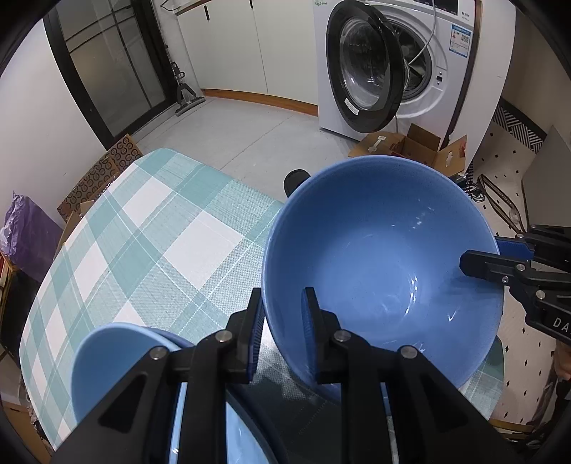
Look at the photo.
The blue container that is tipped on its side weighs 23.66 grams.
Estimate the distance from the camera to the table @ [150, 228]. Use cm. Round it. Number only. 26
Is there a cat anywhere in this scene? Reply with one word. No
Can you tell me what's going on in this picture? A black robotic gripper is near a blue bowl or bin tilted on its side over a table with a checked cloth, with another blue container nearby and a white front-loading washing machine in the background.
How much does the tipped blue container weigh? The tipped blue container weighs 23.66 grams.
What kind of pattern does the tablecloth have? Pale green and white checks
